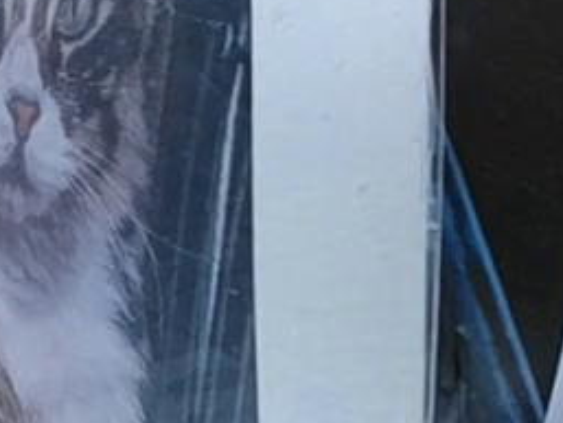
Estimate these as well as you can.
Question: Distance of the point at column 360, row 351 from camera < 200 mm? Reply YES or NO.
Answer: YES

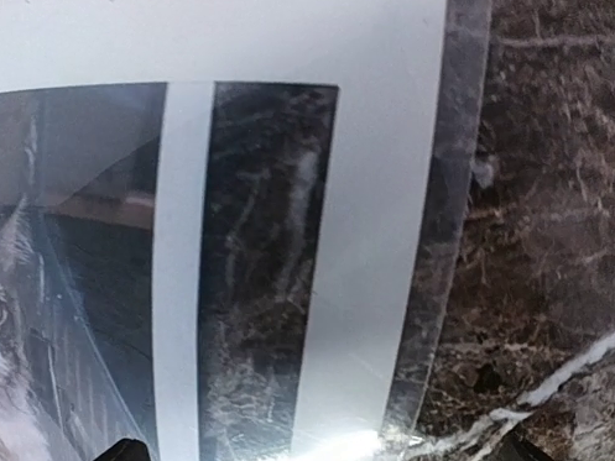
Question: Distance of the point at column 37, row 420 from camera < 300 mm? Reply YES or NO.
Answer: YES

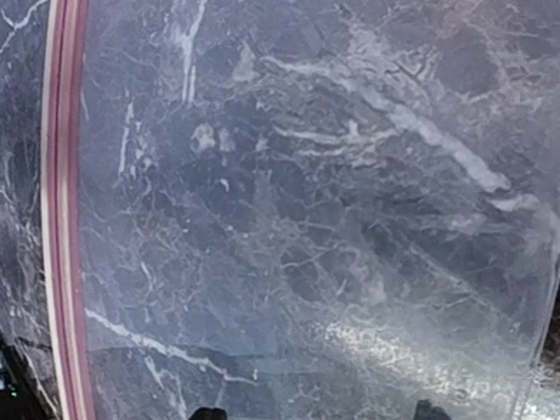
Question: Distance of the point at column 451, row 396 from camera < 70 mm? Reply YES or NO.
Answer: NO

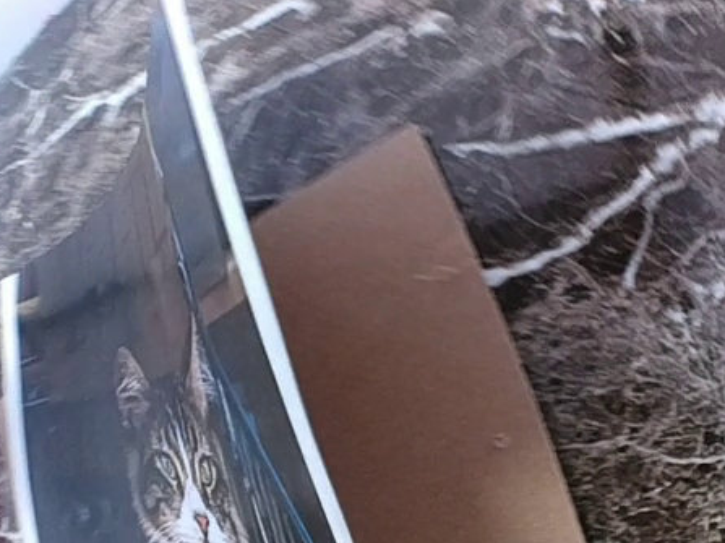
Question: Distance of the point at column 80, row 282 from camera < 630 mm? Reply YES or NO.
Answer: YES

